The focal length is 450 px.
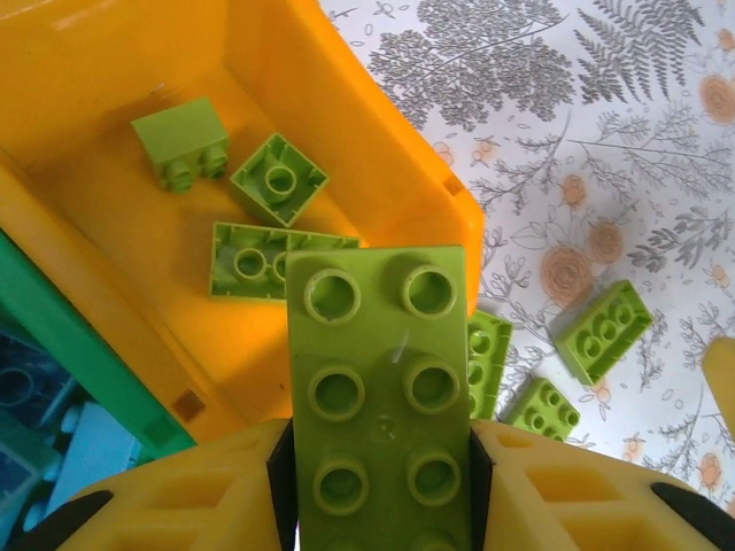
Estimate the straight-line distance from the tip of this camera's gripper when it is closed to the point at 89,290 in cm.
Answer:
8.6

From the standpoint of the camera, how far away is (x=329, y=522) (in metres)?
0.08

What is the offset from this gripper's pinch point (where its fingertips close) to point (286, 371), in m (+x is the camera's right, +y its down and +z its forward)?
(-0.041, 0.009, 0.110)

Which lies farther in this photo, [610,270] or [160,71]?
[610,270]

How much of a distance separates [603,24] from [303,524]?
1.208ft

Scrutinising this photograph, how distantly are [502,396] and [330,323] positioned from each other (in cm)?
19.6

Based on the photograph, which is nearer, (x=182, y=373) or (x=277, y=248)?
(x=182, y=373)

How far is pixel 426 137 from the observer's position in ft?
0.83

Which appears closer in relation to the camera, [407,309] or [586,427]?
[407,309]

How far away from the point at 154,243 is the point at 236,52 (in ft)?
0.30

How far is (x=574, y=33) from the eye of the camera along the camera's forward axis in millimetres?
303

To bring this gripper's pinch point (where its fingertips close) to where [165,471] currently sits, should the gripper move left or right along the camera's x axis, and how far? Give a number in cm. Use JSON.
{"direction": "left", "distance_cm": 3.4}

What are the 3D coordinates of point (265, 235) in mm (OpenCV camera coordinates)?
(-45, -17, 190)

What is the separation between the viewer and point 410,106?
0.25 meters

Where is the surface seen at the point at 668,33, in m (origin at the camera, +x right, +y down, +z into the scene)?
(0.226, -0.184, 0.336)

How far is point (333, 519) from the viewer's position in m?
0.08

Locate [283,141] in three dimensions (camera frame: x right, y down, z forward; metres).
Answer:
(-0.038, -0.059, 0.194)

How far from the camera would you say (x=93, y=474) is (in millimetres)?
150

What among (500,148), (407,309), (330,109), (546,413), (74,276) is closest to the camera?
(407,309)

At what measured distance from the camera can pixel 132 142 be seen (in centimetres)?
19.6

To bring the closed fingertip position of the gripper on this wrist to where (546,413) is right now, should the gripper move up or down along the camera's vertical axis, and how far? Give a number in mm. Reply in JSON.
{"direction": "down", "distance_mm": 40}

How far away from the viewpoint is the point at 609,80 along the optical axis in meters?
0.31

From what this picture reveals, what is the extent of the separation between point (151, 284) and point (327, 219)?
8.4 centimetres

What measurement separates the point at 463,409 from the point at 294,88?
0.491ft

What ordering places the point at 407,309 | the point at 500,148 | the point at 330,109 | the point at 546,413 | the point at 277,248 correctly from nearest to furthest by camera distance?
the point at 407,309 → the point at 330,109 → the point at 277,248 → the point at 546,413 → the point at 500,148

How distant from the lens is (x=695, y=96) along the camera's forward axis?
336mm

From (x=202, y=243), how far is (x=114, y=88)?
0.229ft
